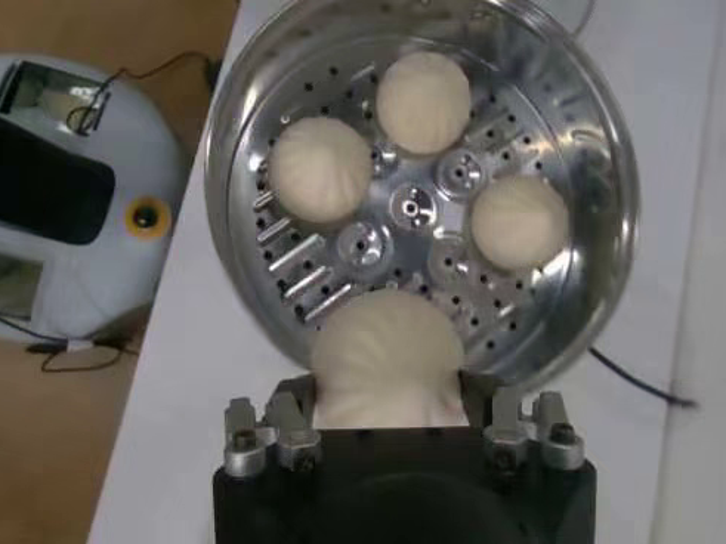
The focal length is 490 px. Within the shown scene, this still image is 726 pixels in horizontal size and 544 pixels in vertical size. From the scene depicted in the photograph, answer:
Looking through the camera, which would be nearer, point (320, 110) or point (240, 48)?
point (320, 110)

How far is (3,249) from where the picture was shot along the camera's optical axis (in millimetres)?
957

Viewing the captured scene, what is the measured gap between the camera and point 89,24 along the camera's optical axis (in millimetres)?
1278

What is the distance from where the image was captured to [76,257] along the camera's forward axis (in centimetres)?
97.4

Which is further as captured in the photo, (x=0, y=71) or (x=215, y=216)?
(x=0, y=71)

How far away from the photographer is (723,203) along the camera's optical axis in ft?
1.91

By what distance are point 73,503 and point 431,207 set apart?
1.21 metres

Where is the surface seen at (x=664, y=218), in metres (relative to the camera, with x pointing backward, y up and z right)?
(-0.596, 0.067, 0.377)

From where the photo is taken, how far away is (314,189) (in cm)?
34.6

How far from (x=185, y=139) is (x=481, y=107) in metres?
1.05

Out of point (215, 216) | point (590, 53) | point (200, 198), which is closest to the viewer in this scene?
point (215, 216)

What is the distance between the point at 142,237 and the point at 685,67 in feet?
3.16

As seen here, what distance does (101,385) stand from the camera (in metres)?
1.19

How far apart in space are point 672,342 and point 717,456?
0.13 m

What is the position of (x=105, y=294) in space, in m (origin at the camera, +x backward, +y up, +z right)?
(-0.980, -0.046, -0.513)

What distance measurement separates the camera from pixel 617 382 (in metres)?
0.56

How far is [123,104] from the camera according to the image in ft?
3.49

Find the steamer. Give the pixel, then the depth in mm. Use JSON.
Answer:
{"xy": [411, 207], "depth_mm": 394}
